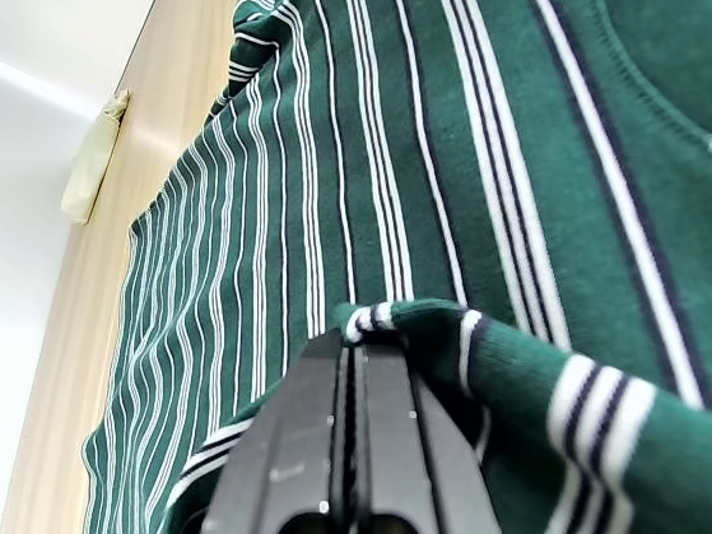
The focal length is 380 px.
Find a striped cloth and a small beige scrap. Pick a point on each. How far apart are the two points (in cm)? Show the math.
Striped cloth: pixel (508, 139), depth ≈ 10.1 cm
Small beige scrap: pixel (92, 158), depth ≈ 61.3 cm
Difference across the image ≈ 47.8 cm
Depth difference = 61.3 - 10.1 = 51.2 cm
Distance = √(difference across the image² + depth difference²) = √(47.8² + 51.2²) = 70.0 cm
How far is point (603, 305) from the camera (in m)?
0.081
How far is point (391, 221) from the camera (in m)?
0.127
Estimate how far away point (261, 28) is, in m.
0.206
